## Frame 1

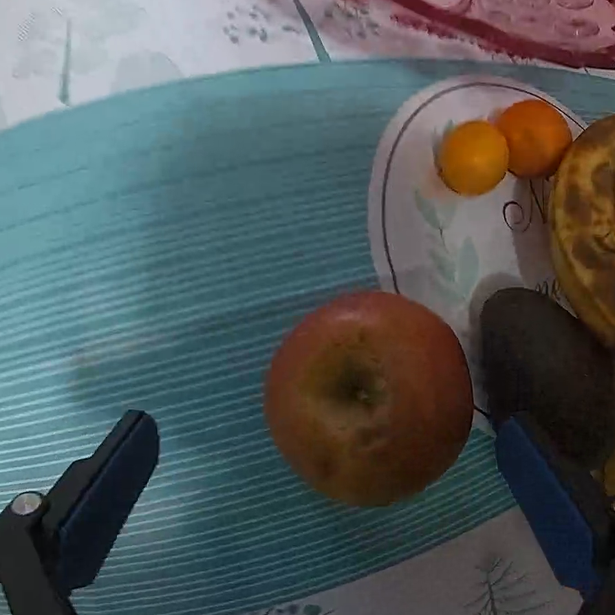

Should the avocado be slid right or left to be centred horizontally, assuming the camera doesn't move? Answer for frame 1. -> left
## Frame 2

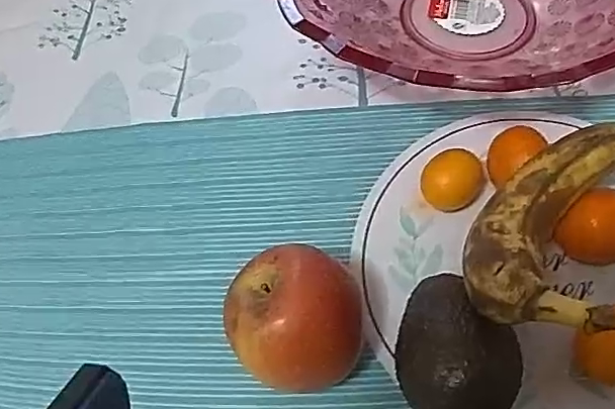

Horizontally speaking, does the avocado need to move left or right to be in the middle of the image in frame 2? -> left
